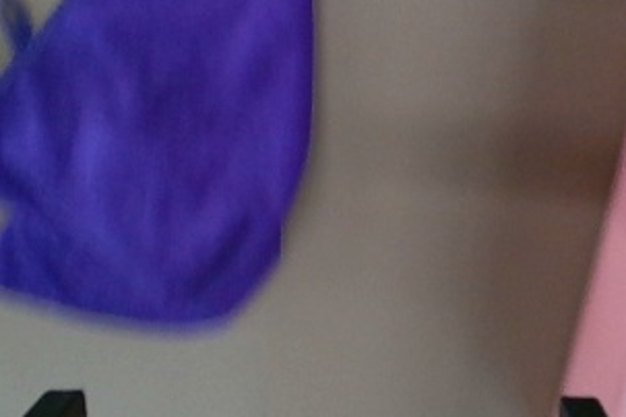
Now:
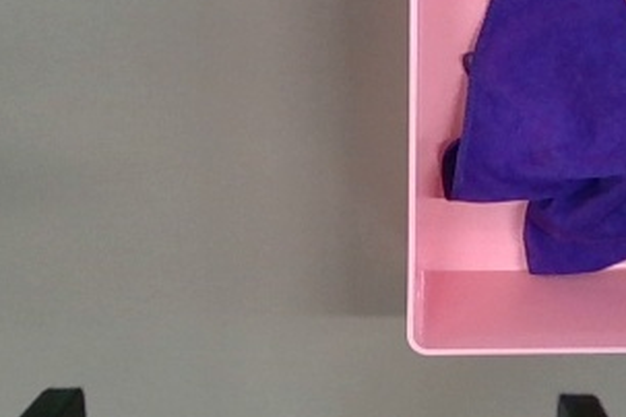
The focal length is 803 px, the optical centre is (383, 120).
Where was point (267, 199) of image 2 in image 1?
[356, 382]
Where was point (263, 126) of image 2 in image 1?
[365, 296]
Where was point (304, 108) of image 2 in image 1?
[428, 279]
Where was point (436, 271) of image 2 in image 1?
out of view
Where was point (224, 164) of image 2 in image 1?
[302, 335]
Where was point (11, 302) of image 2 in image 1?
out of view
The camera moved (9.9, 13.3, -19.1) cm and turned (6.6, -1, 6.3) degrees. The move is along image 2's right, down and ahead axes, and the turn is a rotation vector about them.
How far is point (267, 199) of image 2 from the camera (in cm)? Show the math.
Same point in image 1: (356, 382)
Lens distortion: small
Corrected for the turn = (356, 382) rotated by (-6.6, 1, -6.3) degrees = (405, 489)
Parallax in y = 489 - 199 = 290 px
Pixels from centre = 489 - 120 = 369 px
Depth = (focal length · move down - pixels from centre · move ahead) / parallax = (803 · 13.3 - 369 · (-19.1)) / 290 = (10679.9 - (-7047.9)) / 290 = 17727.8 / 290 = 61.1 cm
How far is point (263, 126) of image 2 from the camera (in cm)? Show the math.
Same point in image 1: (365, 296)
Lens distortion: small
Corrected for the turn = (365, 296) rotated by (-6.6, 1, -6.3) degrees = (404, 396)
Parallax in y = 396 - 126 = 270 px
Pixels from centre = 396 - 120 = 276 px
Depth = (focal length · move down - pixels from centre · move ahead) / parallax = (803 · 13.3 - 276 · (-19.1)) / 270 = (10679.9 - (-5271.6)) / 270 = 15951.5 / 270 = 59.1 cm
